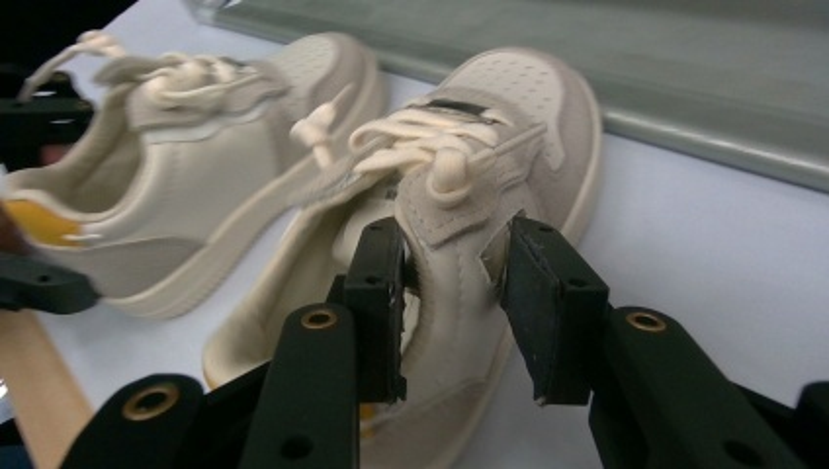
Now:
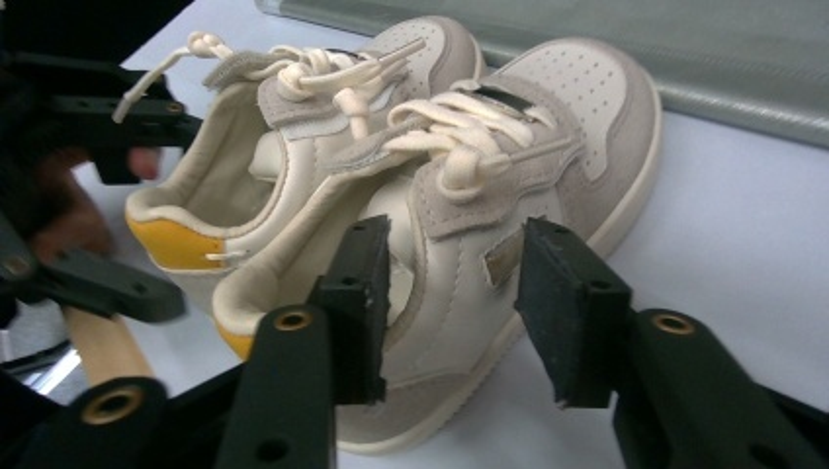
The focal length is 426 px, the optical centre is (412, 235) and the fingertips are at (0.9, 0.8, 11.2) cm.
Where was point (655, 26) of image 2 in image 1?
[551, 42]
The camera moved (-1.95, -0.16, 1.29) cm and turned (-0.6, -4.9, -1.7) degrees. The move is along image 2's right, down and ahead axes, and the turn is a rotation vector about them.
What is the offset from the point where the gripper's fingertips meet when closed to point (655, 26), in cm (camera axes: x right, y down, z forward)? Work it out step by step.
In image 1: (551, 42)
Lens distortion: small
Without the rotation = (551, 42) rotated by (0.6, 4.9, 1.7) degrees = (599, 35)
Disparity in x = 599 - 655 = -56 px
Pixels from centre = 599 - 412 = 187 px
Depth = (focal length × move right - pixels from centre × move ahead) / disparity = (426 × (-1.95) - 187 × 1.29) / (-56) = (-830.7 - 241.23) / (-56) = -1071.93 / (-56) = 19.1 cm
Right of the camera ≈ 11.0 cm
Down from the camera ≈ -9.5 cm
Offset = (right, down, depth) - fingertips = (11.0, -9.5, 19.1) - (0.9, 0.8, 11.2) = (10.1, -10.3, 7.9) cm
Is that point where the fingertips would close? no
